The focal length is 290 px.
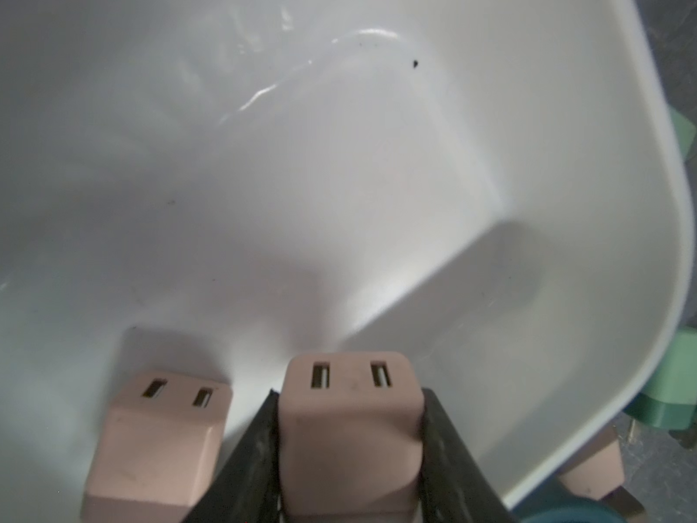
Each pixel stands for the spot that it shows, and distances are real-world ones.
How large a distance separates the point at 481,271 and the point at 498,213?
0.027 m

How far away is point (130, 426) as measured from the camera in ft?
0.336

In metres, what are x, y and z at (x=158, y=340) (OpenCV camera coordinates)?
(-0.079, 0.030, 0.121)

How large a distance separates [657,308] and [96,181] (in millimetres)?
207

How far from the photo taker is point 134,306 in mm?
117

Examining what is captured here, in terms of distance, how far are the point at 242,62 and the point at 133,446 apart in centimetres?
13.6

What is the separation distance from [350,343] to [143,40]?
13.7 cm

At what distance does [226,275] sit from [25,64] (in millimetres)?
92

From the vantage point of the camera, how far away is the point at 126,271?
0.374 ft

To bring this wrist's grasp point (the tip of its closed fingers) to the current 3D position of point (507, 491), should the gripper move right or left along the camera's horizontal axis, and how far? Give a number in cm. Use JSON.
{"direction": "right", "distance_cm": 5.4}

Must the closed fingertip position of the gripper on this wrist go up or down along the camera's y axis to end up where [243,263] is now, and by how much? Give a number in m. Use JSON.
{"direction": "up", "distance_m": 0.048}

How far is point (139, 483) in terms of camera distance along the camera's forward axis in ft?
0.346

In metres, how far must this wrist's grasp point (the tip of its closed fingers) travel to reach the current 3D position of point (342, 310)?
0.047

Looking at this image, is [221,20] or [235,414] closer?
[221,20]

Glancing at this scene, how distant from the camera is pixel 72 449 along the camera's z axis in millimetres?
122

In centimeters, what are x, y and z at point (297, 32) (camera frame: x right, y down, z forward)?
(-1.9, -8.2, 10.9)

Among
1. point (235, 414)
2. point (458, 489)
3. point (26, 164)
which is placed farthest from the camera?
point (235, 414)

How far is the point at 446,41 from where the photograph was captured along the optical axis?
12.1cm

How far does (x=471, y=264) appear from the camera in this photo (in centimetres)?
14.4

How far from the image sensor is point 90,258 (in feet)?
0.363

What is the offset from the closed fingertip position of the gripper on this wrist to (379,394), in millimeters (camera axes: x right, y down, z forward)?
(8, -16, -18)

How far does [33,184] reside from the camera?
0.336 feet

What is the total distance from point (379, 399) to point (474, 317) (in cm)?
9.3

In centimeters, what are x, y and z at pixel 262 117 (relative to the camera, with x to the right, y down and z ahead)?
(-3.3, -5.3, 11.3)

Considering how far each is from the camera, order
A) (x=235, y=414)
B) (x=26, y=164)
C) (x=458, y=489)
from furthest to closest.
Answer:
1. (x=235, y=414)
2. (x=26, y=164)
3. (x=458, y=489)

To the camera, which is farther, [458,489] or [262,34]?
[262,34]

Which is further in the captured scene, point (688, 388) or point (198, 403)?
point (688, 388)
